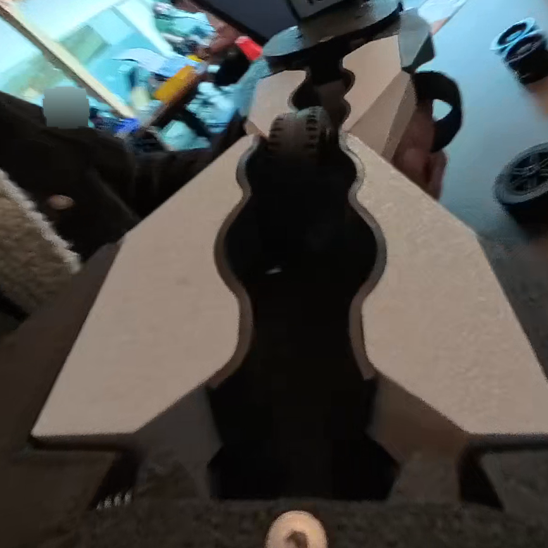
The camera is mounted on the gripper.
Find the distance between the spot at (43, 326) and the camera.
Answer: around 8.3 cm
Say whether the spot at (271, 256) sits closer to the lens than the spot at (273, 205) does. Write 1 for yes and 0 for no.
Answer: 0
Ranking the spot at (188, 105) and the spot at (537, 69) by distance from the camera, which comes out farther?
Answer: the spot at (188, 105)
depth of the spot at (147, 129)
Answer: around 343.3 cm
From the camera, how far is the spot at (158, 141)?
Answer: around 348.7 cm
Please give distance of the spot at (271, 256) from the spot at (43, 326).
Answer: around 28.5 cm
